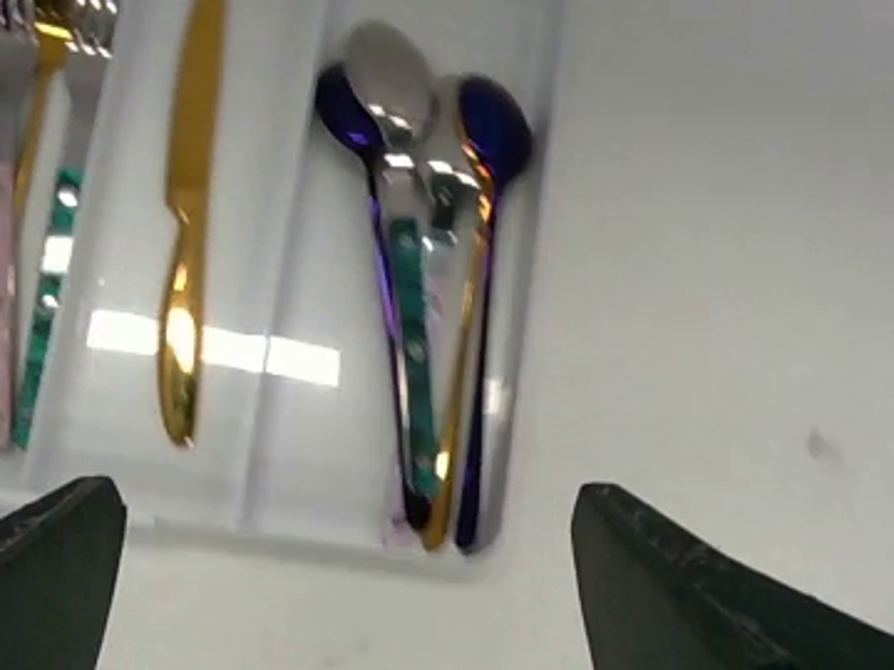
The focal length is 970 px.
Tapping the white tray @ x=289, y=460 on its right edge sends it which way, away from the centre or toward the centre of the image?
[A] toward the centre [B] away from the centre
[B] away from the centre
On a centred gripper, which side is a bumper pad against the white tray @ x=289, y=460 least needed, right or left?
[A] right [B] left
[A] right
